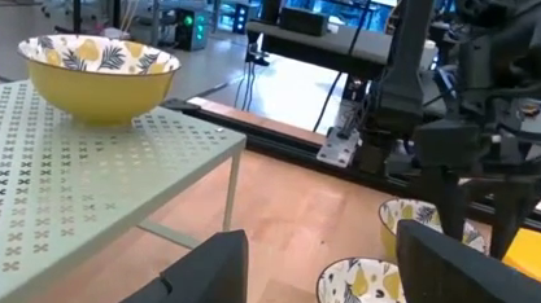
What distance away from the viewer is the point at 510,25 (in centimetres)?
34.1

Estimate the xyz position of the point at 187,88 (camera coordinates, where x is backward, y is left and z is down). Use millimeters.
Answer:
(-3215, 628, -474)

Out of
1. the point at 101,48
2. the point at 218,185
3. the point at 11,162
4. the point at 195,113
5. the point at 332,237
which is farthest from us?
the point at 195,113

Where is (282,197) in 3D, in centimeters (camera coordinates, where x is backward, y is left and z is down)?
(-57.1, -1.6, 6.3)

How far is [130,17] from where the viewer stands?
11.973 ft

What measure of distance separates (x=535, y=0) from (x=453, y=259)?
0.356 metres

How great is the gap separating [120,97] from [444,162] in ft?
0.910

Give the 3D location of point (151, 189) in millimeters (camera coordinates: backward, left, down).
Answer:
(-268, 76, 24)

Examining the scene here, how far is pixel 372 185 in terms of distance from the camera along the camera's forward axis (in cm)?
65.0

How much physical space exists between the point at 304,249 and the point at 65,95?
0.953 feet

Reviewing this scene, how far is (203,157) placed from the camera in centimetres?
32.4

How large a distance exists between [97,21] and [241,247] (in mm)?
4211

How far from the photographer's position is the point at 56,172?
266mm

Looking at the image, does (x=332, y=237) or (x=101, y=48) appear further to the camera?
(x=332, y=237)

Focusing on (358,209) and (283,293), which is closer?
(283,293)

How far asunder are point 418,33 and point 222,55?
4044 millimetres

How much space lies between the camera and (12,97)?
0.357 meters

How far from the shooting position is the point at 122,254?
16.03 inches

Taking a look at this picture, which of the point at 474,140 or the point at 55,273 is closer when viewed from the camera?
the point at 55,273

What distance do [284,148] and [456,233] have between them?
0.340m

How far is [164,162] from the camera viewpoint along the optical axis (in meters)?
0.305

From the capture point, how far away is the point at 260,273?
418mm

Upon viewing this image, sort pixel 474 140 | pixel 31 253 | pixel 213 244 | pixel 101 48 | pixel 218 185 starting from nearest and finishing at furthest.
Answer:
pixel 213 244 → pixel 31 253 → pixel 474 140 → pixel 101 48 → pixel 218 185
